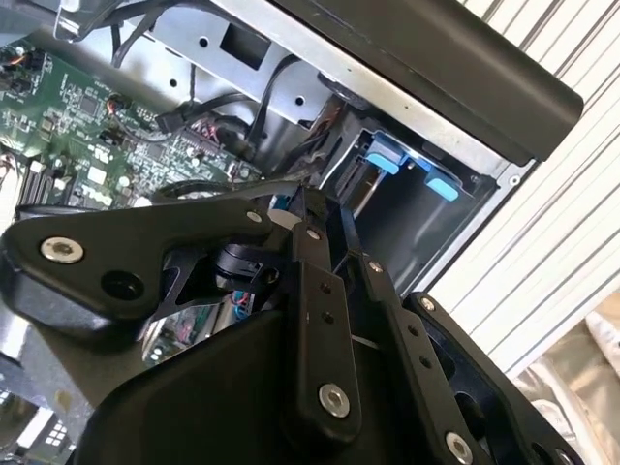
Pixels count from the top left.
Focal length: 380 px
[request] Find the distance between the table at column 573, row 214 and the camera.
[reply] 36.6 centimeters
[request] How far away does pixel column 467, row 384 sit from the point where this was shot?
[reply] 9.7 centimeters
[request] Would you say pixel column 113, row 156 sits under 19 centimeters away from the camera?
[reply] No
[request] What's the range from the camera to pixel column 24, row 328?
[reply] 6.3 centimeters
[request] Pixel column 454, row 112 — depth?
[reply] 15.8 centimeters
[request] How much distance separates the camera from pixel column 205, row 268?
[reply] 10.3 centimeters
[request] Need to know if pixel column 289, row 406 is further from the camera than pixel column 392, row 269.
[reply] No
